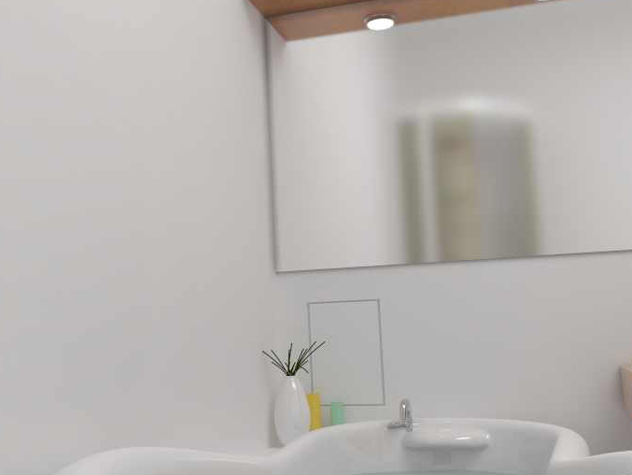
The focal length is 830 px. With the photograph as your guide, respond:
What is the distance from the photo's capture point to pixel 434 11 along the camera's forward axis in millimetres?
2719

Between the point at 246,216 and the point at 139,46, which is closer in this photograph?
the point at 139,46

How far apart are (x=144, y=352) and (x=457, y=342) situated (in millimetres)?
1157

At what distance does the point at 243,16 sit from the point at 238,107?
0.33m

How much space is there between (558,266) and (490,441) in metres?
0.56

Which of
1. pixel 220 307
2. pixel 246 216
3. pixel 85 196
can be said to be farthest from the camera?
pixel 246 216

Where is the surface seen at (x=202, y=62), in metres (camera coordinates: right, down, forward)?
(-0.31, -0.48, 2.25)

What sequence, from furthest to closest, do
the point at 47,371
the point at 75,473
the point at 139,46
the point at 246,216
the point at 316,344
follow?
1. the point at 316,344
2. the point at 246,216
3. the point at 139,46
4. the point at 47,371
5. the point at 75,473

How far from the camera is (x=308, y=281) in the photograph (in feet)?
9.02

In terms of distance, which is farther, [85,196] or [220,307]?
[220,307]

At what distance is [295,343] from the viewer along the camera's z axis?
2.74m

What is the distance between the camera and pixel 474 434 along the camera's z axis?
2405 millimetres

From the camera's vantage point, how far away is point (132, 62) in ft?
6.01

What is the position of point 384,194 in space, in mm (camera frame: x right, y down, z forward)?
(219, -141, 2702)

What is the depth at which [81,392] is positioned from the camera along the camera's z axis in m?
1.53

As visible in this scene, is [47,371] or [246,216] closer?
[47,371]

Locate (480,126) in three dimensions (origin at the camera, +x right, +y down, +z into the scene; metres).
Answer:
(0.51, -0.35, 2.65)

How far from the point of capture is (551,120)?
2593mm

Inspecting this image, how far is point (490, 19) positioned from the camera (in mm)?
2671

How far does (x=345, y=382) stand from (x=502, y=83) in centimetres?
107

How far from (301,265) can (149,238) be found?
3.13 ft

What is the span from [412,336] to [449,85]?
81 cm

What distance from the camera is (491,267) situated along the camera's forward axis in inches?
103
